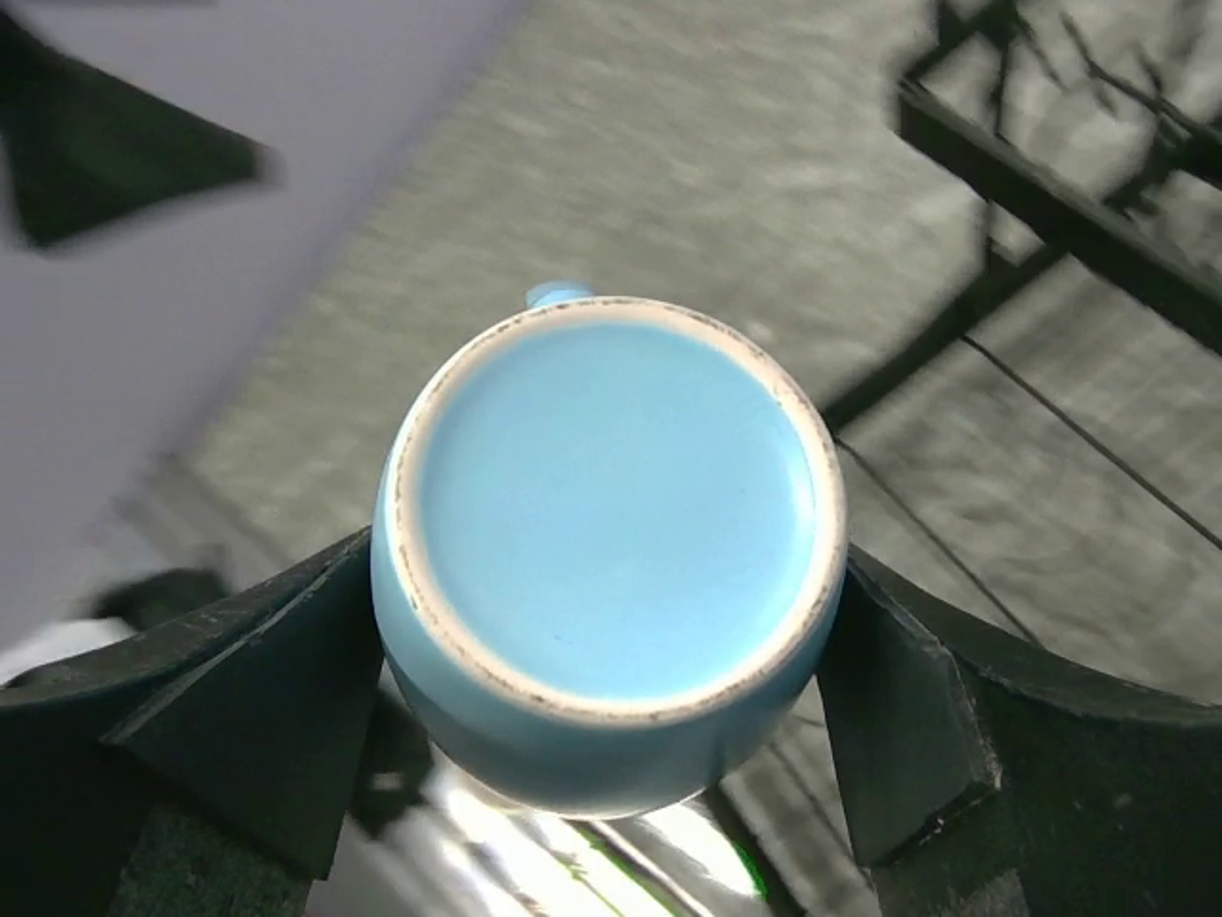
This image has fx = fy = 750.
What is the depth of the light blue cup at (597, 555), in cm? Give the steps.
Real size ≈ 5.6 cm
Edge pixels: (379, 501), (833, 614)
Size in the image = √((833 - 379)² + (614 - 501)²) = 468 px
Distance = focal length · real size / size in the image = 750 · 5.6 / 468 = 9.0 cm
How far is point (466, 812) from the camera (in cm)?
42.6
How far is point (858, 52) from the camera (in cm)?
54.8
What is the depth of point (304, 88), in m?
0.606
